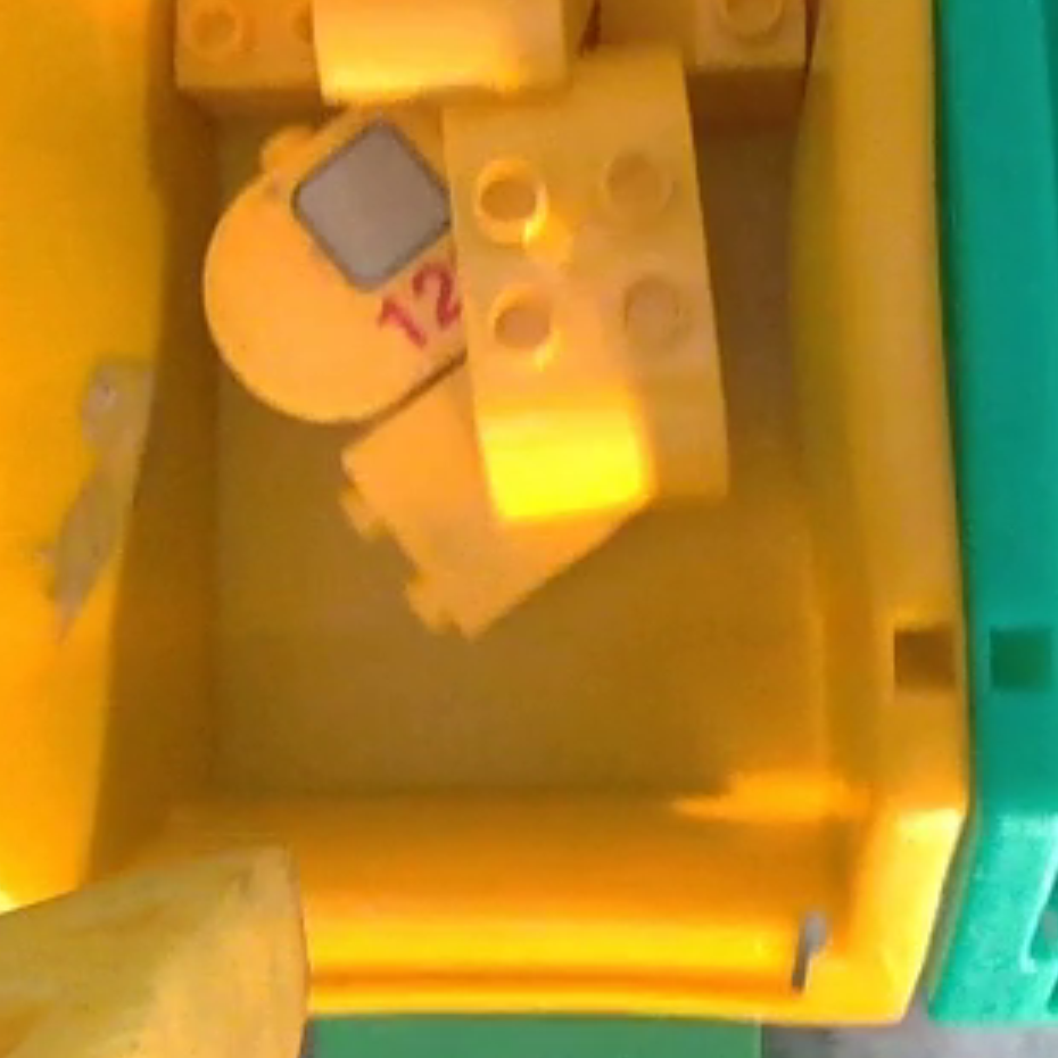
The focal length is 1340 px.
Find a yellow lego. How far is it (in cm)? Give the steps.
Position in the image: (571, 186)
Opposite edges: (562, 91), (612, 511)
Apparent span = sqrt((612 - 562)^2 + (511 - 91)^2) = 423 px
Actual span ≈ 5.5 cm
Distance = focal length * actual span / apparent span = 1340 * 5.5 / 423 = 17.4 cm
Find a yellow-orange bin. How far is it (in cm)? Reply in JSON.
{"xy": [670, 793], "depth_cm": 21.2}
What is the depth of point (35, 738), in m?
0.165
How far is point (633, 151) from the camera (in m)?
0.170
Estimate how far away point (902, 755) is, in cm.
13.9
